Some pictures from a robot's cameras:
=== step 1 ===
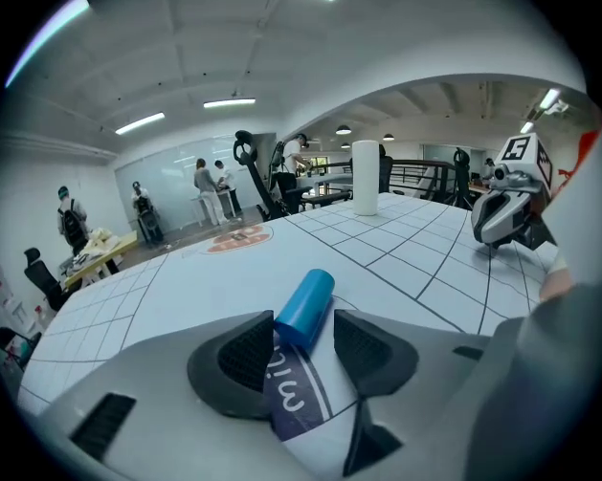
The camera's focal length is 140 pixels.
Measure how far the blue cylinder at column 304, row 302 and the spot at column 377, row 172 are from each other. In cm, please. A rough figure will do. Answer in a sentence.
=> The vector from the blue cylinder at column 304, row 302 to the spot at column 377, row 172 has a length of 34 cm.
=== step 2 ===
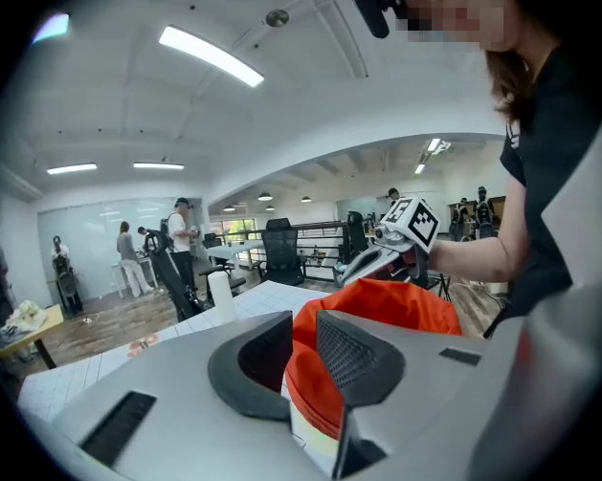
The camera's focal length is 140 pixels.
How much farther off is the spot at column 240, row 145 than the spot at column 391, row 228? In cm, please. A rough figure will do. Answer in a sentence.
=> Depth-wise, the spot at column 240, row 145 exceeds the spot at column 391, row 228 by 298 cm.
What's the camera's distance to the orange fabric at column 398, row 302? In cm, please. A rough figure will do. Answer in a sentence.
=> From where the picture was taken, the orange fabric at column 398, row 302 is about 16 cm away.
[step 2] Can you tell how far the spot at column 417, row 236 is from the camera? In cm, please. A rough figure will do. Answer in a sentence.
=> The photo places the spot at column 417, row 236 at a depth of 18 cm.
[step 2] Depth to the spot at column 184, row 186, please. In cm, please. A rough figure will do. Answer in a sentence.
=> The range from the camera to the spot at column 184, row 186 is 373 cm.
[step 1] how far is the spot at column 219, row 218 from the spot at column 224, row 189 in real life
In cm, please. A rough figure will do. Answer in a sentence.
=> From the spot at column 224, row 189 to the spot at column 219, row 218 it is 87 cm.
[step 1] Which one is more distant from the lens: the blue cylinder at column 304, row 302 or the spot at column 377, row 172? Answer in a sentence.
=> When the blue cylinder at column 304, row 302 and the spot at column 377, row 172 are compared by camera distance, the farther is the spot at column 377, row 172.
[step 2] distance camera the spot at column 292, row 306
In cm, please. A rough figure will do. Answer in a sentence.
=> The camera sees the spot at column 292, row 306 at a depth of 52 cm.
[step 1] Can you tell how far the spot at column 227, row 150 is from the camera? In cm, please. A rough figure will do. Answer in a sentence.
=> Along the camera's viewing axis, the spot at column 227, row 150 is 377 cm out.
